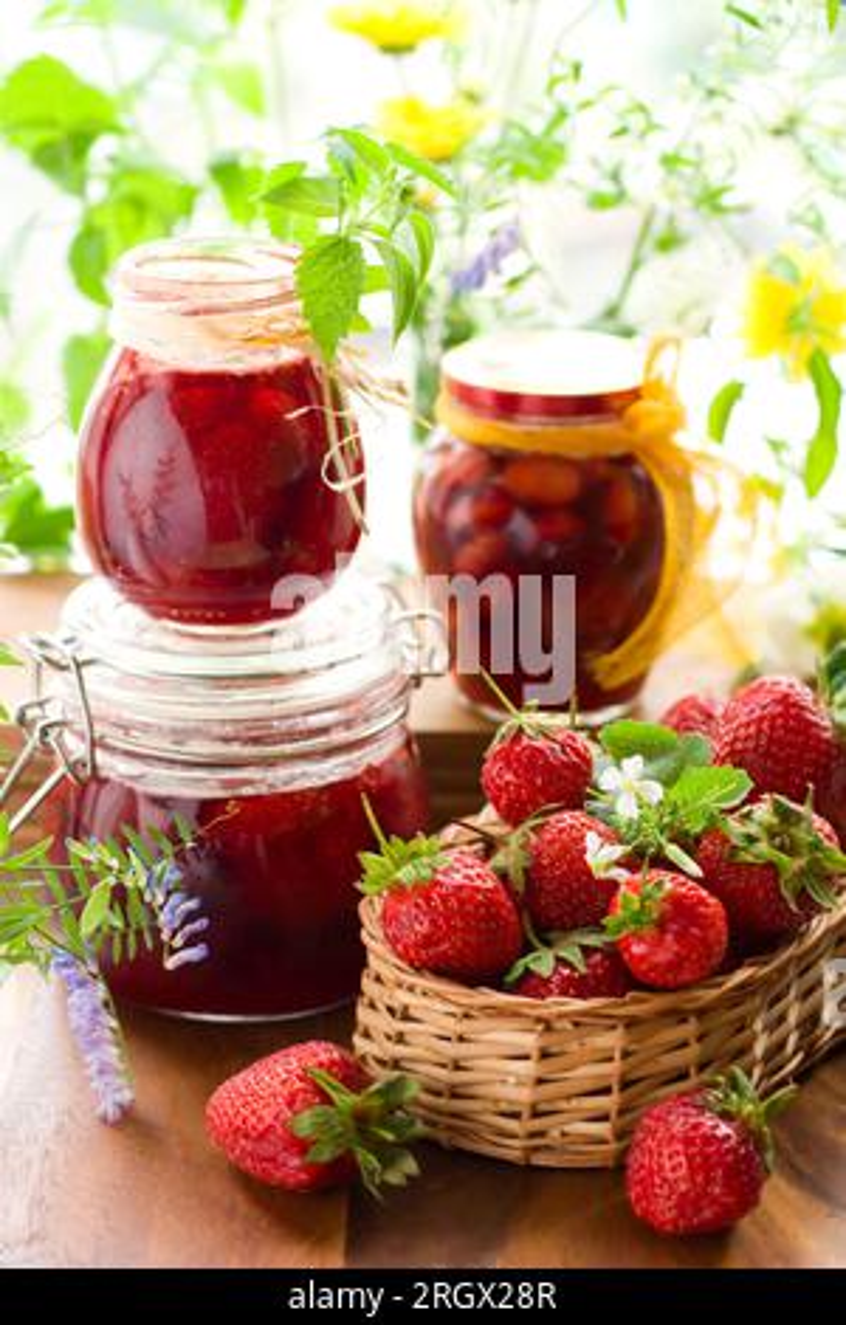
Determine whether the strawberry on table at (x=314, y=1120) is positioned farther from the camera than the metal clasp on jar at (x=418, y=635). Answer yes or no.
No
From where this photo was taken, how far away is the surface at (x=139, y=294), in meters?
0.906 meters
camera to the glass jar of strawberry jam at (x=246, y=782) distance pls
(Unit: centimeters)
92.4 centimeters
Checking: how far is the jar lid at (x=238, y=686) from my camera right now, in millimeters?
925 millimeters
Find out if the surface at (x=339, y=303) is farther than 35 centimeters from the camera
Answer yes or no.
Yes
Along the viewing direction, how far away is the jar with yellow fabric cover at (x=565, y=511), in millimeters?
1027 millimeters
